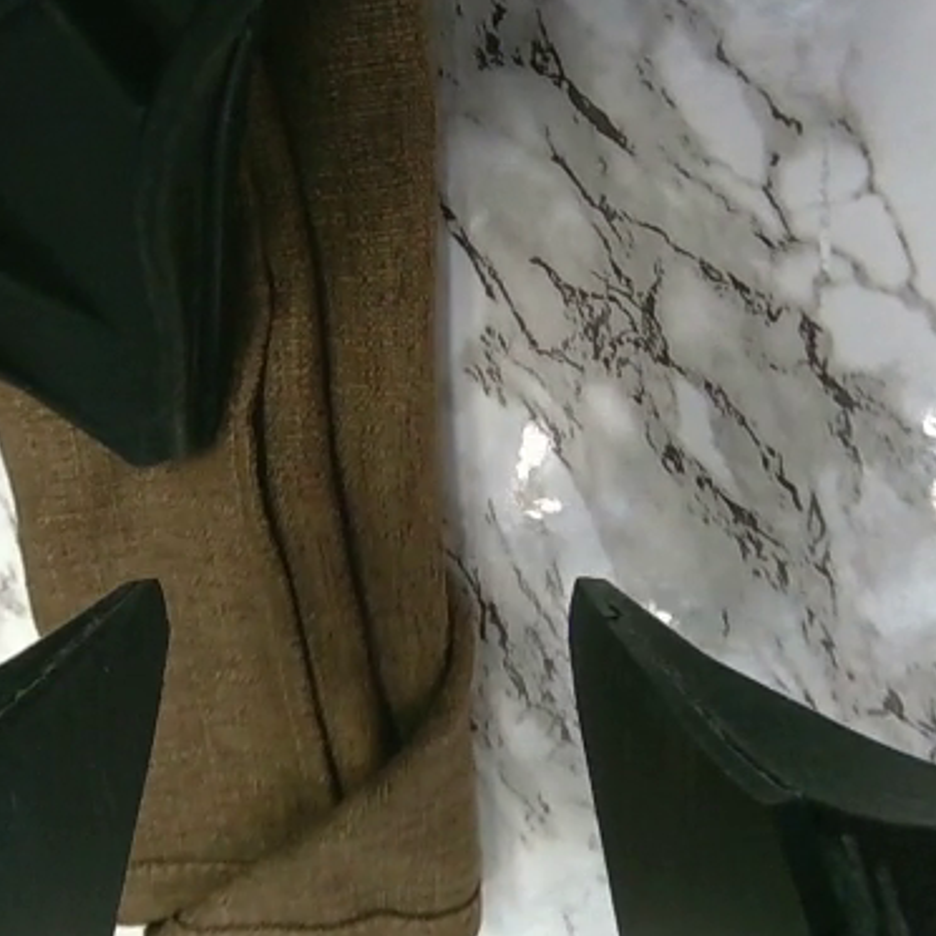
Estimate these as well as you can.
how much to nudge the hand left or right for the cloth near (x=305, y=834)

left by 1.2 cm

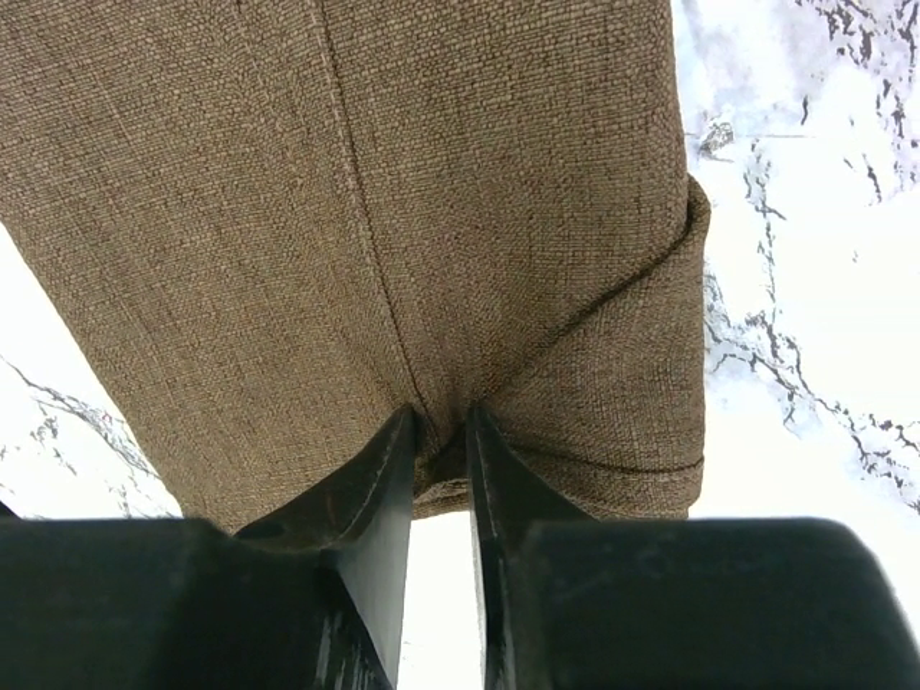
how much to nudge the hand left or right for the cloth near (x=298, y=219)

left by 3.2 cm

